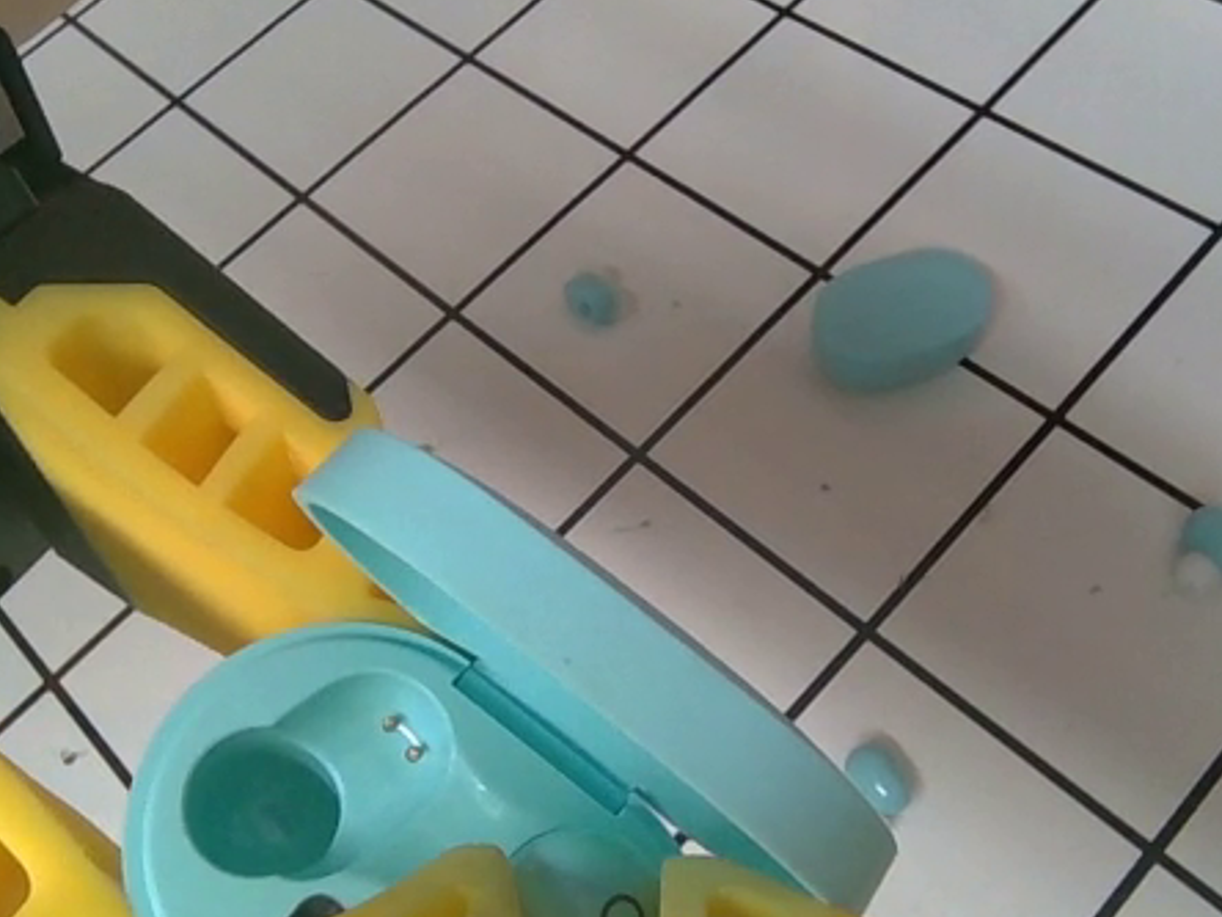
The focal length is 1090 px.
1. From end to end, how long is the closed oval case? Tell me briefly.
Approximately 6.3 centimeters.
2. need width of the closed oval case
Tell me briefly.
Around 4.5 centimeters across.
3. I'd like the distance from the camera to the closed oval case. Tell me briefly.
Maybe 36.6 centimeters.
